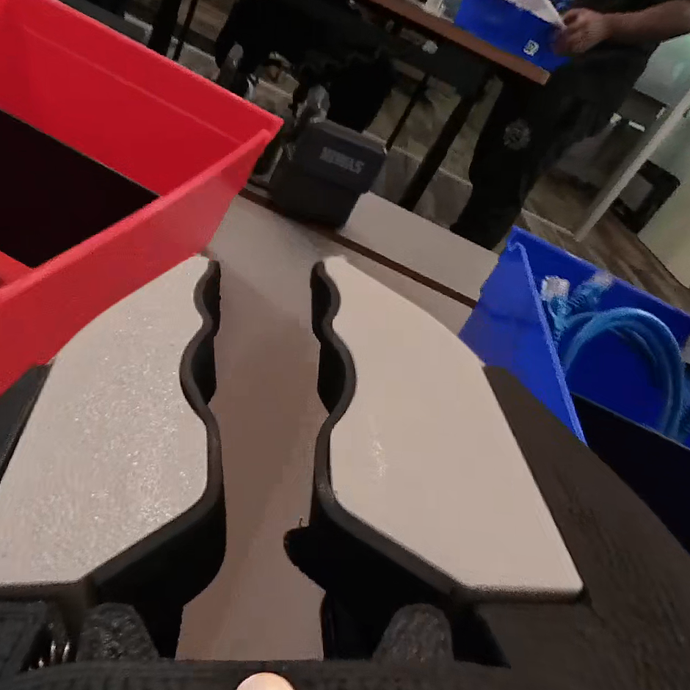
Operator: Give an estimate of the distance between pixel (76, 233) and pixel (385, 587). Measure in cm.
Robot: Approx. 25.9 cm
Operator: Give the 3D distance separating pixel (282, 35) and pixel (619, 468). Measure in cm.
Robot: Approx. 204.5 cm
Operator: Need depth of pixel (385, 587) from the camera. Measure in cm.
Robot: Approx. 7.3 cm
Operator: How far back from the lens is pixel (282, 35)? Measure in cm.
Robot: Approx. 198.4 cm
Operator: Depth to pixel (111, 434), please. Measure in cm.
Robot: Approx. 8.0 cm
